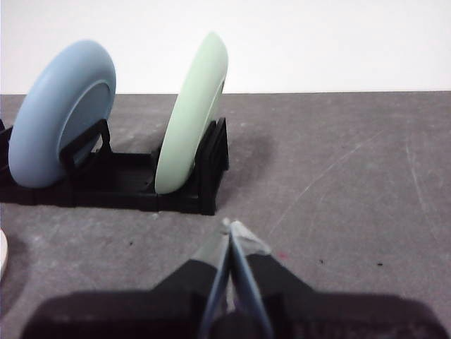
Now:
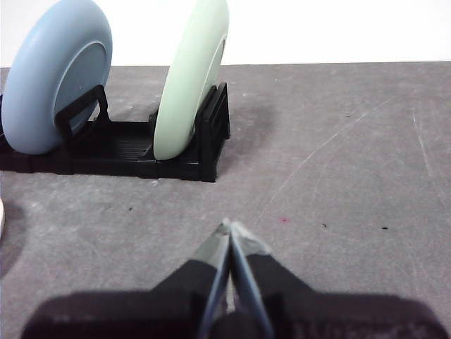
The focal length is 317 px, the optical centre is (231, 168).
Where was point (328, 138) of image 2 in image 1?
[324, 169]
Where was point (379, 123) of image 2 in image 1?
[373, 155]
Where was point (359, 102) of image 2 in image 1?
[353, 133]
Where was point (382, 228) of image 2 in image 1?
[377, 264]
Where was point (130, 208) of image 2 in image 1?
[131, 243]
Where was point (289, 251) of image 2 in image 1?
hidden
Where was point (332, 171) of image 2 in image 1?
[329, 205]
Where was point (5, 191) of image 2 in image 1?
[8, 225]
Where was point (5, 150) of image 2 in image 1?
[9, 182]
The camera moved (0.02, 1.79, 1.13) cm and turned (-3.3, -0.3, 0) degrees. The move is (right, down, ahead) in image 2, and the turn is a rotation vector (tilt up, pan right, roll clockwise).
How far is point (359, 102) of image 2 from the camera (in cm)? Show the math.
Match in image 1: (353, 133)
Lens distortion: small
Without the rotation = (353, 133) rotated by (3.3, 0.3, 0) degrees = (356, 114)
Shift in y = 114 - 102 = 12 px
Pixels from centre = 114 - 168 = -54 px
Depth = (focal length · move down - pixels from centre · move ahead) / shift = (317 · 1.79 - (-54) · 1.13) / 12 = (567.43 - (-61.02)) / 12 = 628.45 / 12 = 52.4 cm
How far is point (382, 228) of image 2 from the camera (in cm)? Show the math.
Match in image 1: (377, 264)
Lens distortion: small
Without the rotation = (377, 264) rotated by (3.3, 0.3, 0) degrees = (377, 245)
Shift in y = 245 - 228 = 17 px
Pixels from centre = 245 - 168 = 77 px
Depth = (focal length · move down - pixels from centre · move ahead) / shift = (317 · 1.79 - 77 · 1.13) / 17 = (567.43 - 87.01) / 17 = 480.42 / 17 = 28.3 cm
